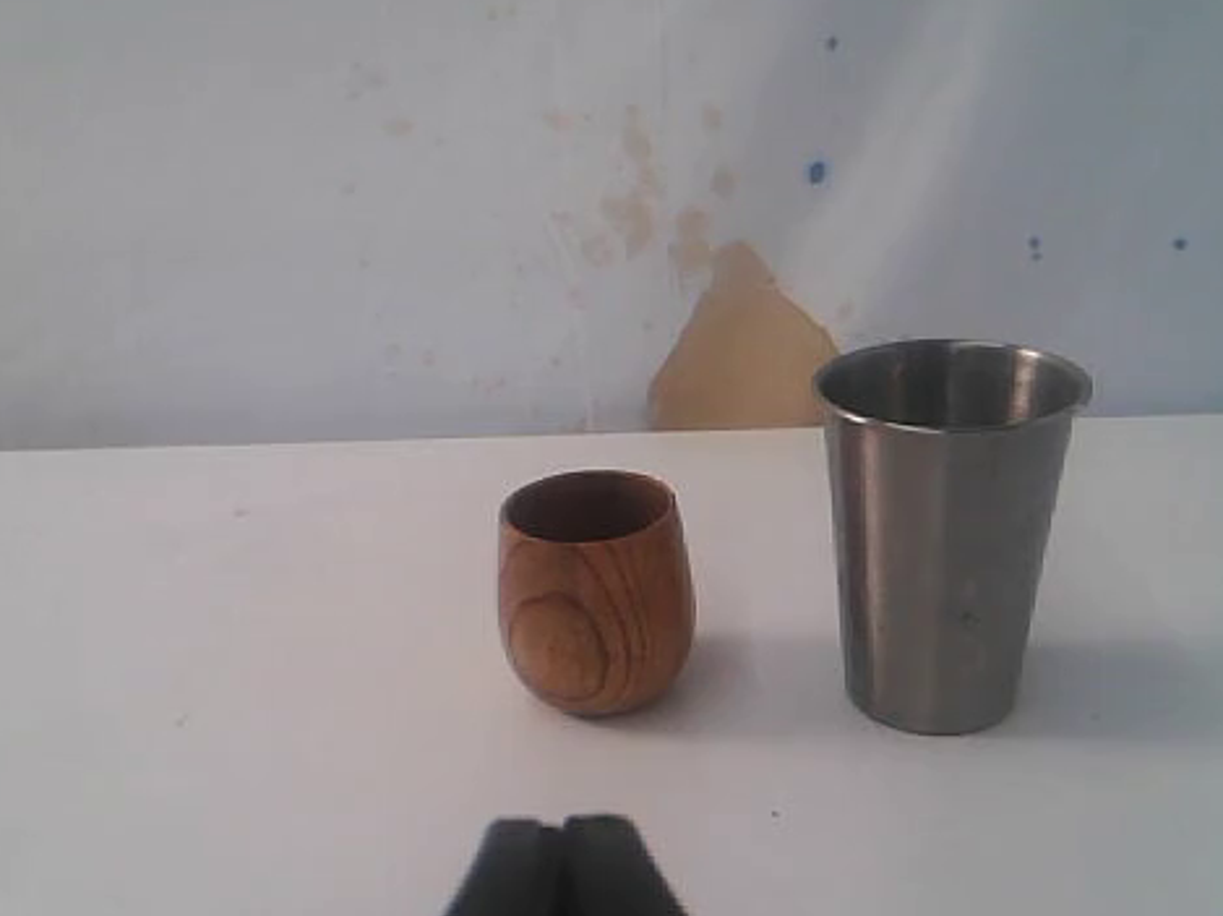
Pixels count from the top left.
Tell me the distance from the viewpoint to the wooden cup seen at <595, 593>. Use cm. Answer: 44 cm
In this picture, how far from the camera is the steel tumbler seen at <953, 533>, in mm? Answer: 407 mm
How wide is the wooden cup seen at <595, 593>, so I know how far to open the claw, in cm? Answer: 7 cm
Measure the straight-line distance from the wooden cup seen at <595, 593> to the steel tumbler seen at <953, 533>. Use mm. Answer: 119 mm
